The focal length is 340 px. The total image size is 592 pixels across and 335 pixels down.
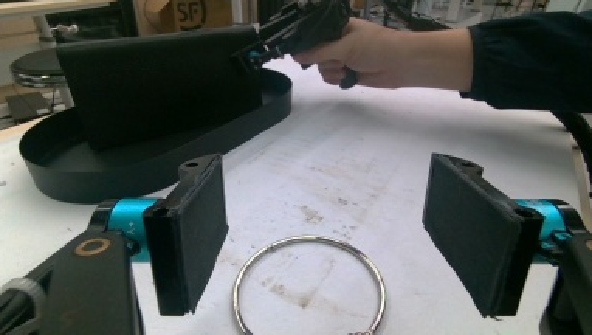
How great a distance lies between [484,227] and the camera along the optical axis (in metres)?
0.080

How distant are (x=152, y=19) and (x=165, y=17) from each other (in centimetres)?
14.4

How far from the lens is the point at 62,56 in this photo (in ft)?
1.029

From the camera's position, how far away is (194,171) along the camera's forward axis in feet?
0.311

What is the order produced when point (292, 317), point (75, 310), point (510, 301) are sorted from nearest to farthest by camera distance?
1. point (75, 310)
2. point (510, 301)
3. point (292, 317)

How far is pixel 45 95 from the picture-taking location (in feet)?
6.353

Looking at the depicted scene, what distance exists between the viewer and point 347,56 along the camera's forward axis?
0.370 meters

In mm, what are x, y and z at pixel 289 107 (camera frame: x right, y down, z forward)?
(-8, -71, 403)

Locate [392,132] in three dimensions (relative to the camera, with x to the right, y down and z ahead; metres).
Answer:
(0.107, -0.038, 0.371)

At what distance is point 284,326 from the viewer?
17.7cm

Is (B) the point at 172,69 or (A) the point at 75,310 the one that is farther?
(B) the point at 172,69

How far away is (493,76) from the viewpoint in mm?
345

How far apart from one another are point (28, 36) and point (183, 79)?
5.573ft

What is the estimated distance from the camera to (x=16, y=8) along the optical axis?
45.61 inches

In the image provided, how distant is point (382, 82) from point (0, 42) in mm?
1815

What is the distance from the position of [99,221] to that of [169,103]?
30.3cm

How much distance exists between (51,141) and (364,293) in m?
0.322

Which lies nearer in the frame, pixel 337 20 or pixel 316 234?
pixel 316 234

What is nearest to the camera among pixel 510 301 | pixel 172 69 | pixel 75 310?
pixel 75 310

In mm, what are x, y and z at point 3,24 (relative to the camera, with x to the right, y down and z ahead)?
(-1273, -624, 1470)

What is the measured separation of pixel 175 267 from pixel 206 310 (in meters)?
0.124

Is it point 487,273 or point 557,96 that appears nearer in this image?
point 487,273

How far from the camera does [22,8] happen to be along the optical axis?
1176 millimetres
